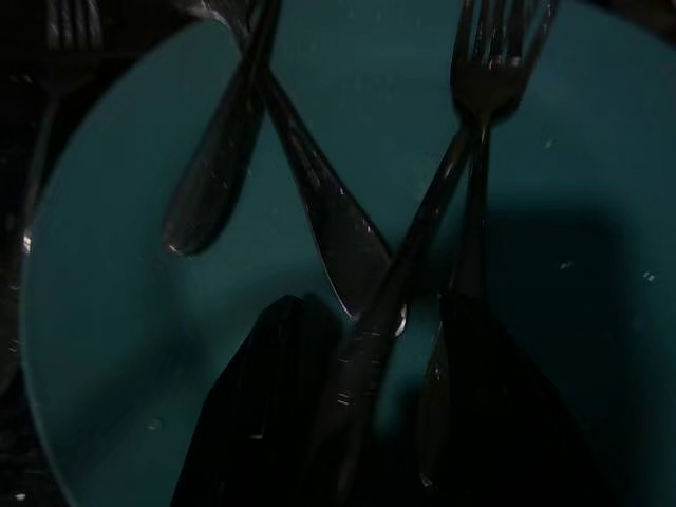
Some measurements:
Query: Of the two, point (185, 74) and point (50, 250), which one is farther back? Tell me briefly.
Result: I'd go with point (185, 74).
Query: What's the camera depth reading for point (166, 64) (m)? Tell me briefly.
Result: About 0.148 m.
Query: What is the depth value of point (585, 21) (m)? Tell me briefly.
Result: Roughly 0.151 m.
Query: Can you tell how far point (400, 42) is from the camera (m)? Tell me briefly.
Result: Approximately 0.156 m.
Query: Give the depth of point (249, 110) relative to the camera. (Unit: m) Tell me briefly.
Result: Point (249, 110) sits about 0.147 m away.
